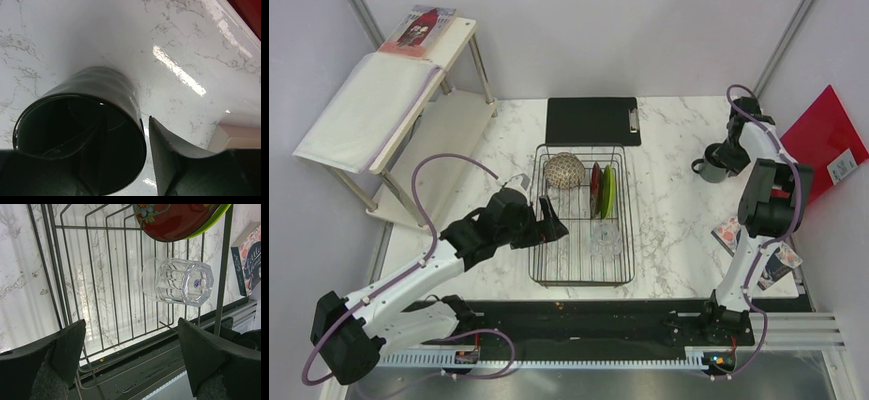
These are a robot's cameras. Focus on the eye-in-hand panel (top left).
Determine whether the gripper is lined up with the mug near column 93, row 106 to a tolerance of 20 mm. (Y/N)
N
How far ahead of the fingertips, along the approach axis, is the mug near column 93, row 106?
3.2 cm from the fingertips.
